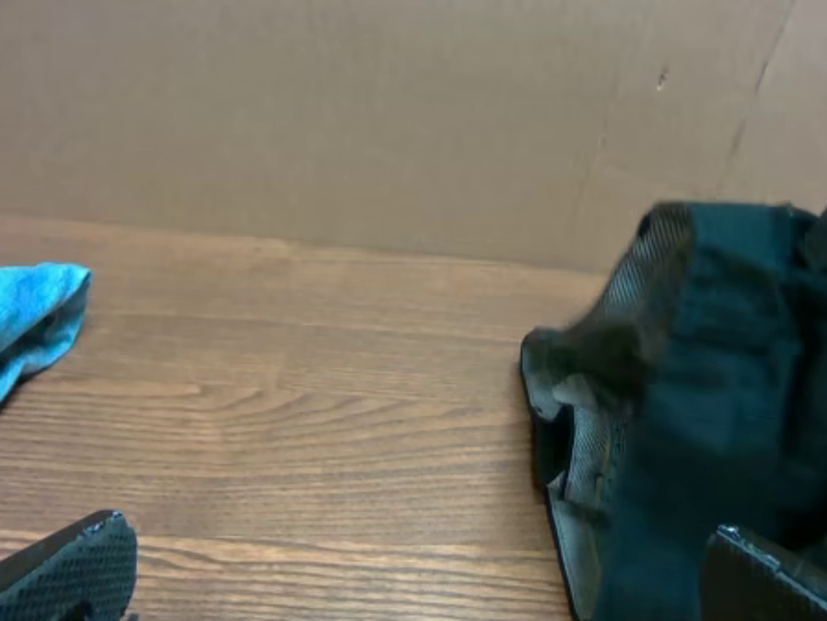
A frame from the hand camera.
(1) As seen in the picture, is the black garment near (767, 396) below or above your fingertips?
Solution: In the picture, the black garment near (767, 396) is above the fingertips.
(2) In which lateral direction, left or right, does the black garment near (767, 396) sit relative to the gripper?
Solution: Right, that's it.
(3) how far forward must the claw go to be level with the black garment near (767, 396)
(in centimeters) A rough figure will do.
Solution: Around 13 cm to go.
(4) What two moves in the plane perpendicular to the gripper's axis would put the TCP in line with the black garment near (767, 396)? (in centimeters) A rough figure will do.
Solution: Shift 13 cm to the right and 5 cm down.
